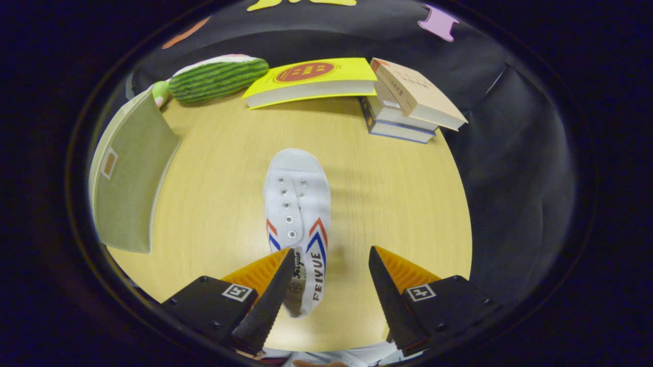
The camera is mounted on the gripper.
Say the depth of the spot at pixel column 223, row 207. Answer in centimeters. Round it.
20 cm.
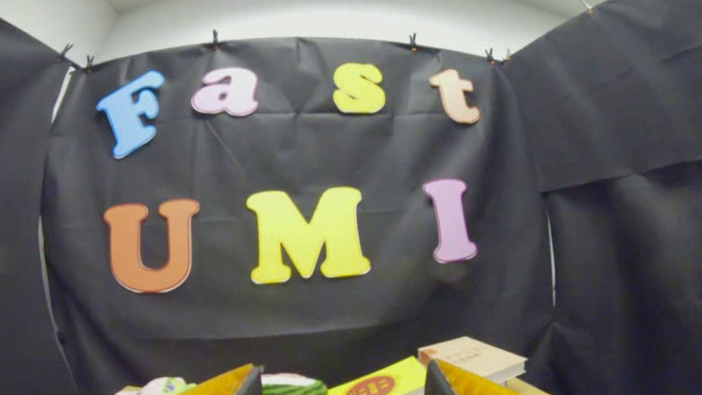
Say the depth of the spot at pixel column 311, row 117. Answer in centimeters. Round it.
107 cm.
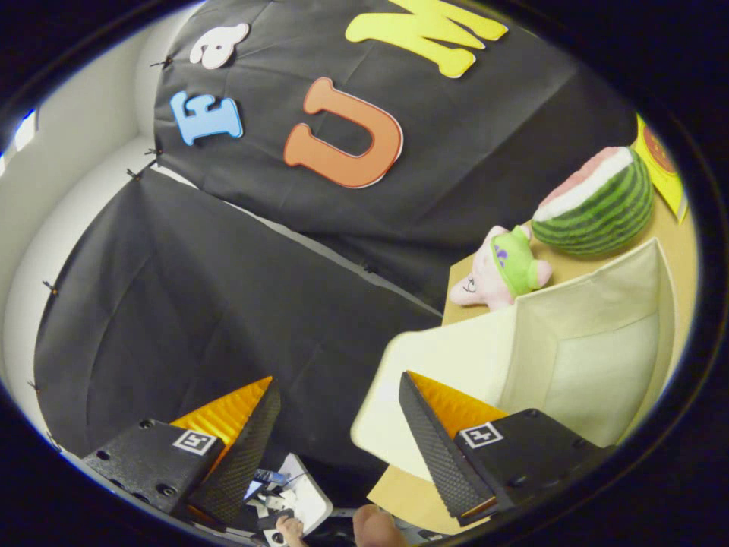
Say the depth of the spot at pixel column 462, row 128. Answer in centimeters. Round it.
43 cm.
